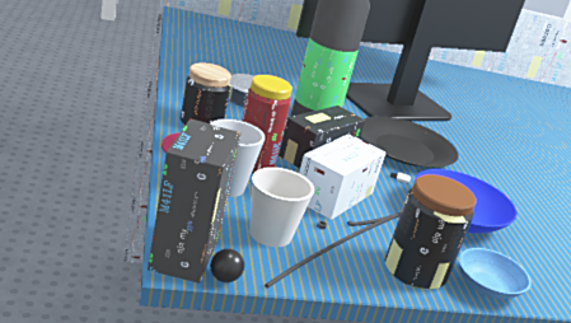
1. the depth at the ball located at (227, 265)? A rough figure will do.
32 inches.
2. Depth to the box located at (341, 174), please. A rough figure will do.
Depth: 39 inches.
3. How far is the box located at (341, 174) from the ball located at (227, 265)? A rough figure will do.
roughly 10 inches
